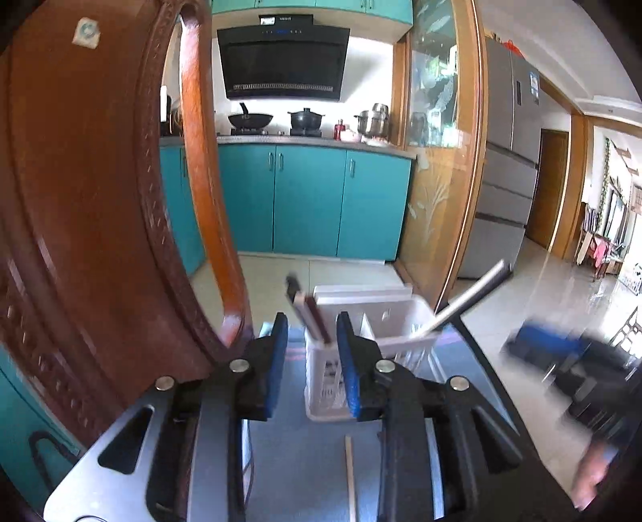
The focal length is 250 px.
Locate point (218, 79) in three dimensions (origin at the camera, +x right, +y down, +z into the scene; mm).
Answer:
(-689, -1294, 1309)

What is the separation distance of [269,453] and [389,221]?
54.43 inches

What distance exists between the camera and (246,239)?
1491mm

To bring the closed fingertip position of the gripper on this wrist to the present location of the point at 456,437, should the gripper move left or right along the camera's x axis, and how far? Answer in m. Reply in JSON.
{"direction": "right", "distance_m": 0.039}

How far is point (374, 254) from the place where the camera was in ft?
4.978

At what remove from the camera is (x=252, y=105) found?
56.76 inches

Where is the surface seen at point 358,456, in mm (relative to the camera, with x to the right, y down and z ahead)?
(48, 215, 201)

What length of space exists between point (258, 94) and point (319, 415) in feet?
5.947

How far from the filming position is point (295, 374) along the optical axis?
0.313 metres

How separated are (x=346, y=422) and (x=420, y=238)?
3.881 feet

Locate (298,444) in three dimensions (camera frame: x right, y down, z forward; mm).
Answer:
(-17, 204, 215)

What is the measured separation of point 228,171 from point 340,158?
0.641 m

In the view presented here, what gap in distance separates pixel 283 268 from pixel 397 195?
2.593ft

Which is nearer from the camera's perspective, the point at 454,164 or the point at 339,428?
the point at 339,428

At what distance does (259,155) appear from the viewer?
1273 millimetres

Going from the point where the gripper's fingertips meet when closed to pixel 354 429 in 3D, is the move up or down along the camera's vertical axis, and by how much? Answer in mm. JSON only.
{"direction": "down", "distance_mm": 165}

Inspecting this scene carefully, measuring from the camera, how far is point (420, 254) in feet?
4.086

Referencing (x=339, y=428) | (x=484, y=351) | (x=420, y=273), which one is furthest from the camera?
(x=420, y=273)

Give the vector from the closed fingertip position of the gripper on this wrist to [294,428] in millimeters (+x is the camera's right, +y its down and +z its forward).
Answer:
(-22, 160, 104)

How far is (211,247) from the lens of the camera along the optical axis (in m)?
0.358

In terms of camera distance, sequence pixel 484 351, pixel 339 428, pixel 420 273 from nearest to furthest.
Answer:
pixel 339 428
pixel 484 351
pixel 420 273

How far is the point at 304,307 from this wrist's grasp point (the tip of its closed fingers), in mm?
37

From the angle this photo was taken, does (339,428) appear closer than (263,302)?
Yes

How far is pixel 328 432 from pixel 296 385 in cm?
8.2

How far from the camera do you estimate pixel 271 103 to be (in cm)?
144.1

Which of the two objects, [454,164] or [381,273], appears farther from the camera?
[381,273]

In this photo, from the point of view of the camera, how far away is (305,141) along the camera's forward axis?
48.21 inches
